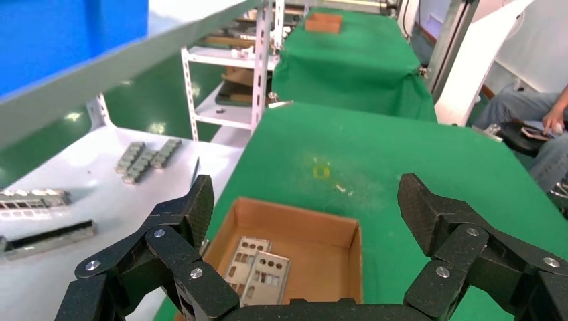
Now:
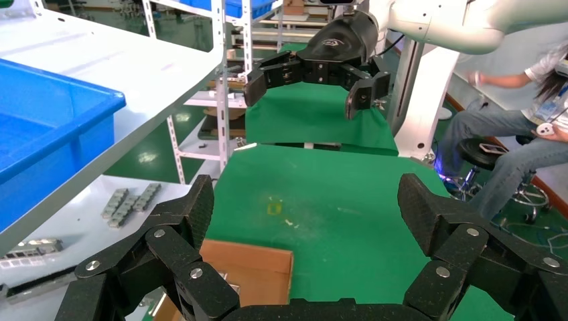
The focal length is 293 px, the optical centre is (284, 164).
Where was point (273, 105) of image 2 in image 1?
[305, 68]
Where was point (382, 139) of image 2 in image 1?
[423, 111]
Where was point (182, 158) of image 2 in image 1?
[198, 123]
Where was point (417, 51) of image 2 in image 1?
[465, 19]
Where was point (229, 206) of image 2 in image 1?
[268, 165]
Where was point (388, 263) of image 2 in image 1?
hidden
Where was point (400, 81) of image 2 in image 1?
[440, 57]
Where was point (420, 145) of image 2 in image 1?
hidden
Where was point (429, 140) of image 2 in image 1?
[464, 120]
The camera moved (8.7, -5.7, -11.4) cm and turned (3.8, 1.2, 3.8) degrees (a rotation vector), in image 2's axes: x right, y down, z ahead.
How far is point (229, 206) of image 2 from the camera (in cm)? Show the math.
Match in image 1: (268, 165)
Lens distortion: small
Corrected for the turn = (268, 165) rotated by (-3.8, -1.2, -3.8) degrees = (263, 186)
Disparity in x = 263 − 229 = 34 px
Pixels from centre = 263 − 284 = -21 px
Depth = (focal length × move right − pixels from centre × move ahead) ÷ disparity = (293 × 8.7 − (-21) × (-11.4)) ÷ 34 = (2549.1 − 239.4) ÷ 34 = 2309.7 ÷ 34 = 67.9 cm
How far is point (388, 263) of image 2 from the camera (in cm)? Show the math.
Match in image 1: hidden, so can't triangulate
Depth ≈ 57.0 cm
